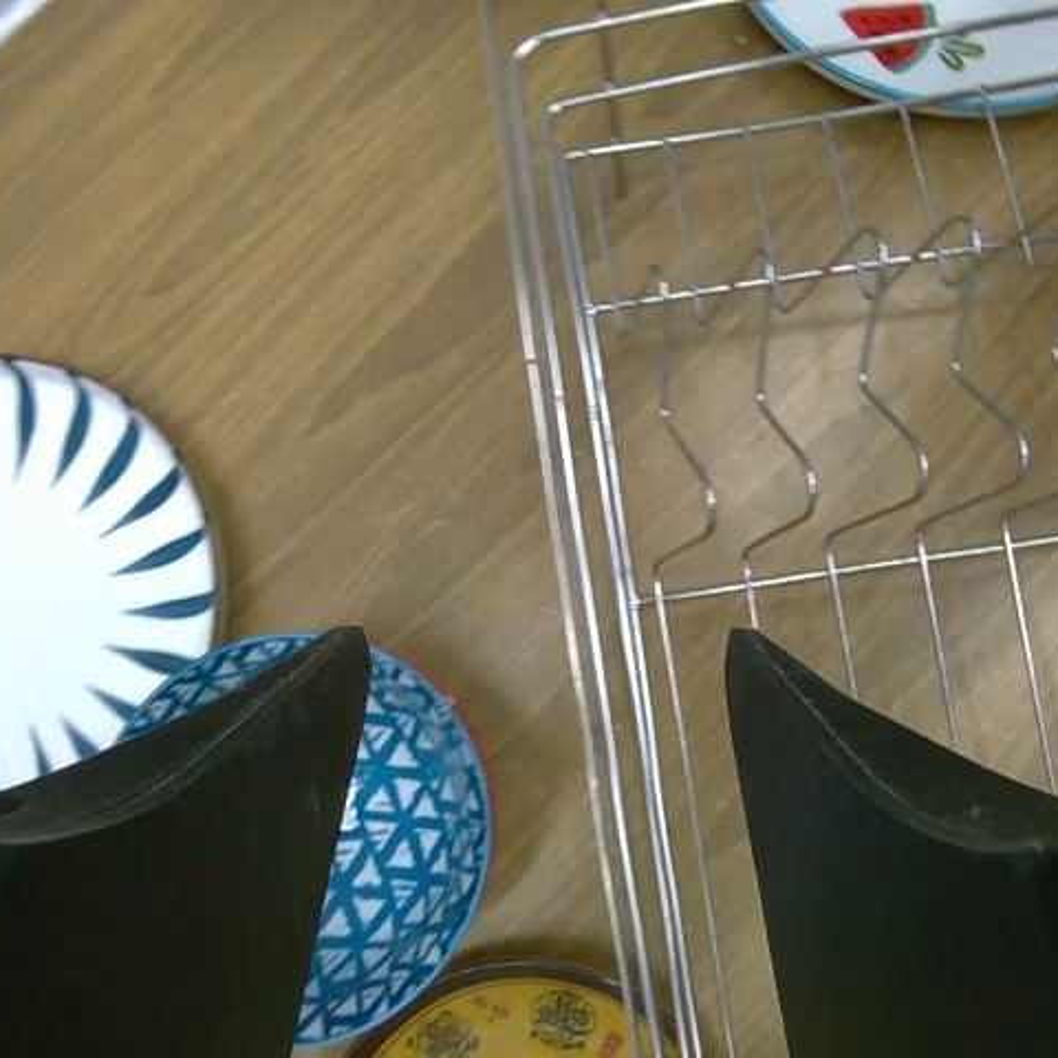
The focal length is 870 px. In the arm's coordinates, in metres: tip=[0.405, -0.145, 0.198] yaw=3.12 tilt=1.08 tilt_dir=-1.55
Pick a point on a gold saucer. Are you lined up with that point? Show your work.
Gold saucer: pixel (519, 1019)
Going straight down, the gripper lands at: (598, 684)
Gap right in the image ≈ -0.028 m
Gap up in the image ≈ -0.117 m
Image right, in the arm's axes = (cos(yaw), sin(yaw)) = (cos(3.12), sin(3.12)) = (-1.000, 0.022)
Image up, in the arm's axes = (-sin(yaw), cos(yaw)) = (-0.022, -1.000)
Move = gap right × image right + gap up × image up = -0.028 × (-1.000, 0.022) + (-0.117) × (-0.022, -1.000) = (0.031, 0.116) m
New position = tip + move = (0.405, -0.145) + (0.031, 0.116) = (0.436, -0.029) m
Length of the move = √(0.031² + 0.116²) = 0.120 m
Lined up (within 0.02 m)? 0.120 ≥ 0.02, so no
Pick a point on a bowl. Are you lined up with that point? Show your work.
Bowl: pixel (400, 816)
Going straight down, the gripper lands at: (598, 684)
Gap right in the image ≈ -0.067 m
Gap up in the image ≈ -0.045 m
Image right, in the arm's axes = (cos(yaw), sin(yaw)) = (cos(3.12), sin(3.12)) = (-1.000, 0.022)
Image up, in the arm's axes = (-sin(yaw), cos(yaw)) = (-0.022, -1.000)
Move = gap right × image right + gap up × image up = -0.067 × (-1.000, 0.022) + (-0.045) × (-0.022, -1.000) = (0.068, 0.044) m
New position = tip + move = (0.405, -0.145) + (0.068, 0.044) = (0.473, -0.101) m
Length of the move = √(0.068² + 0.044²) = 0.081 m
Lined up (within 0.02 m)? 0.081 ≥ 0.02, so no
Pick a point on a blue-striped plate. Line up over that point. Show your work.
Blue-striped plate: pixel (16, 565)
Going straight down, the gripper lands at: (598, 684)
Gap right in the image ≈ -0.228 m
Gap up in the image ≈ 0.046 m
Image right, in the arm's axes = (cos(yaw), sin(yaw)) = (cos(3.12), sin(3.12)) = (-1.000, 0.022)
Image up, in the arm's axes = (-sin(yaw), cos(yaw)) = (-0.022, -1.000)
Move = gap right × image right + gap up × image up = -0.228 × (-1.000, 0.022) + 0.046 × (-0.022, -1.000) = (0.227, -0.051) m
New position = tip + move = (0.405, -0.145) + (0.227, -0.051) = (0.632, -0.196) m
Length of the move = √(0.227² + (-0.051)²) = 0.233 m
Lined up already (within 0.02 m)? 0.233 ≥ 0.02, so no
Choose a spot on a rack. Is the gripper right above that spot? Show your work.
Rack: pixel (862, 532)
Going straight down, the gripper lands at: (598, 684)
Gap right in the image ≈ 0.101 m
Gap up in the image ≈ 0.056 m
Image right, in the arm's axes = (cos(yaw), sin(yaw)) = (cos(3.12), sin(3.12)) = (-1.000, 0.022)
Image up, in the arm's axes = (-sin(yaw), cos(yaw)) = (-0.022, -1.000)
Move = gap right × image right + gap up × image up = 0.101 × (-1.000, 0.022) + 0.056 × (-0.022, -1.000) = (-0.102, -0.054) m
New position = tip + move = (0.405, -0.145) + (-0.102, -0.054) = (0.303, -0.199) m
Length of the move = √((-0.102)² + (-0.054)²) = 0.115 m
Lined up (within 0.02 m)? 0.115 ≥ 0.02, so no
